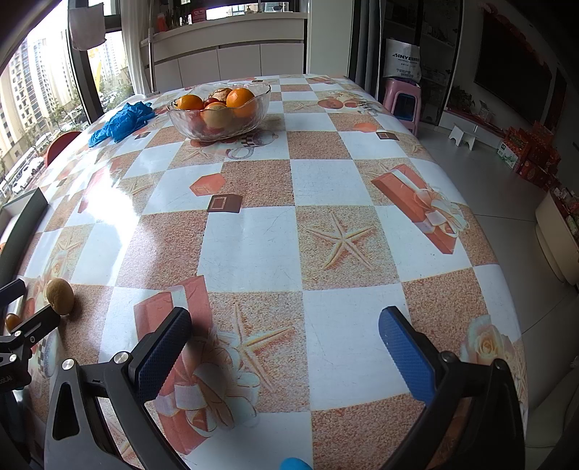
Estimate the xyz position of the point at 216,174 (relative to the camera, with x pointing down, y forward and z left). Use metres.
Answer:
(-0.065, 0.187, 0.061)

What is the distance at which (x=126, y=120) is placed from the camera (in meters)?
0.270

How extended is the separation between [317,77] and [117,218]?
0.532 m

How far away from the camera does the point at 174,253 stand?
0.137 metres

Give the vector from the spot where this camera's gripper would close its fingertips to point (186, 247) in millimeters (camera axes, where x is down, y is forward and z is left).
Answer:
(-36, 11, 67)

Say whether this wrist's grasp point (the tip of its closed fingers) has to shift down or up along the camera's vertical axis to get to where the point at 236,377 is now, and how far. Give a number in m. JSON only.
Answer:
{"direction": "down", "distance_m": 0.028}

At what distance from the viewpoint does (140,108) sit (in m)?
0.315

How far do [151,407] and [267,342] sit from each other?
0.077 m

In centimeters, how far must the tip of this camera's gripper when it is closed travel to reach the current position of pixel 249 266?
3.3

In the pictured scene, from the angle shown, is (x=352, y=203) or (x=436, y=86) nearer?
(x=352, y=203)

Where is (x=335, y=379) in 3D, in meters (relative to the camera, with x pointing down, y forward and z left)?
(0.065, 0.093, -0.025)

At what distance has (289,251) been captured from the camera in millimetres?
138

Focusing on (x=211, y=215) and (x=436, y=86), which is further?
(x=436, y=86)

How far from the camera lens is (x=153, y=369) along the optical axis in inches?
2.56

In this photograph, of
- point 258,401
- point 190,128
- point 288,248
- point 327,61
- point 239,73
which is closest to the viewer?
point 258,401

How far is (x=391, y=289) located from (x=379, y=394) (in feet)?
0.202

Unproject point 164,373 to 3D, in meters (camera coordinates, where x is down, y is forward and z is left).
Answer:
(0.053, 0.073, 0.050)

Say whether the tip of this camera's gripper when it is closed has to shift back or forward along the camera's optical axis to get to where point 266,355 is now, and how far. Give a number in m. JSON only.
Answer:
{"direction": "back", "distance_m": 0.028}

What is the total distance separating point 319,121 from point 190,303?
0.850ft

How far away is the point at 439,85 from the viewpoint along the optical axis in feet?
4.027

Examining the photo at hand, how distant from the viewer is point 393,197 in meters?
0.164

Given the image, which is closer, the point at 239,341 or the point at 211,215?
the point at 239,341

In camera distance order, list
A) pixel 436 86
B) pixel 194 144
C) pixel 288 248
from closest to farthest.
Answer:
1. pixel 288 248
2. pixel 194 144
3. pixel 436 86

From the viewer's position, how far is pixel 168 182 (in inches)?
7.24

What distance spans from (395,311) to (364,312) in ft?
0.064

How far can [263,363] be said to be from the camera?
0.326ft

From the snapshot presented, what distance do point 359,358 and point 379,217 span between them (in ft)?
0.332
